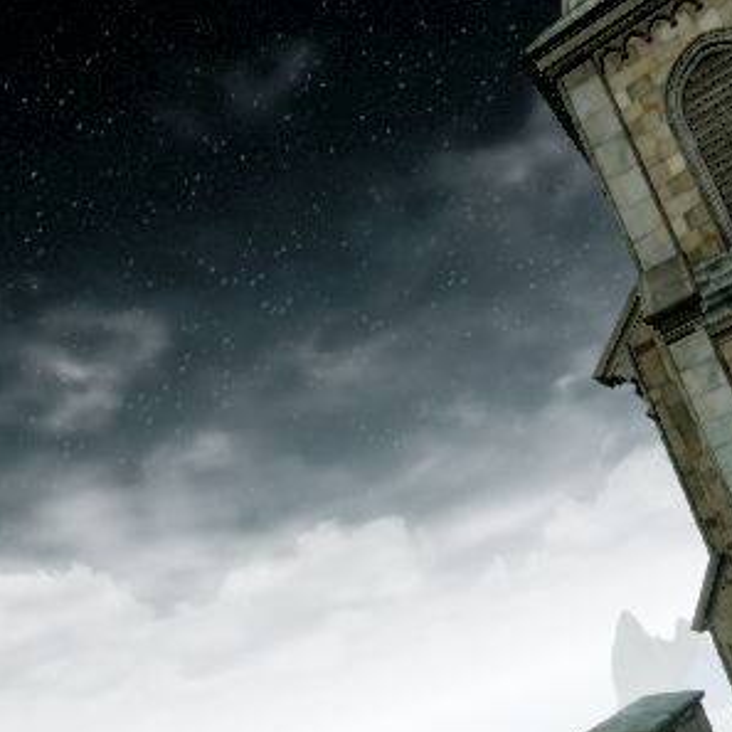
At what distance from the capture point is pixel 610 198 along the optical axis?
14.8 metres

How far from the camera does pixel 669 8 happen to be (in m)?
15.0

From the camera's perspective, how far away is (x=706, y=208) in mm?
13674

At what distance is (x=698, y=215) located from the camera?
45.3ft

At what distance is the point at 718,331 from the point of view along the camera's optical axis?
481 inches

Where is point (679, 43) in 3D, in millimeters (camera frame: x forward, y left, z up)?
(14766, -5703, 5637)

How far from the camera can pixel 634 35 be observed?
15269 millimetres

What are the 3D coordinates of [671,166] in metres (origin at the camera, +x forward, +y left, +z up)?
(14.31, -5.52, 3.45)

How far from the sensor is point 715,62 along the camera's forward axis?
47.1 feet

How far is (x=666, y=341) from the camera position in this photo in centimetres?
1259

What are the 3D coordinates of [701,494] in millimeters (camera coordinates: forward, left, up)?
(12671, -5740, -2197)

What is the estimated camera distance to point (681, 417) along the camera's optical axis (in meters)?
13.2
